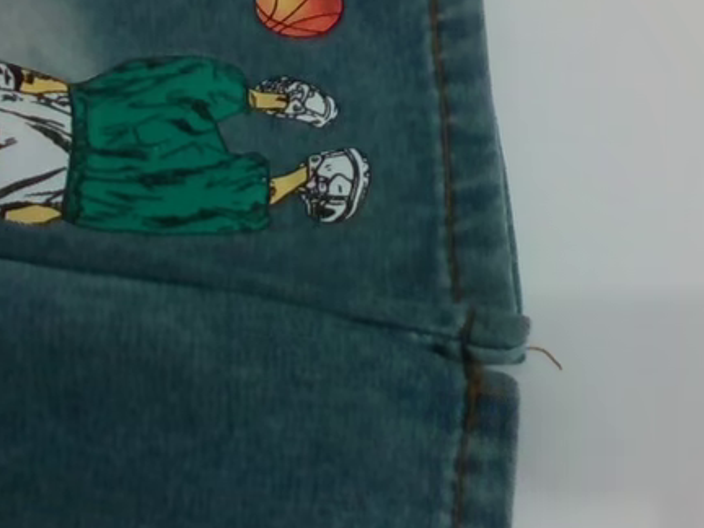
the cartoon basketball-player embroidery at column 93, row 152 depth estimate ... 0.279 m
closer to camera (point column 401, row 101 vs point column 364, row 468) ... Point column 364, row 468
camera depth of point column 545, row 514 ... 0.250 m
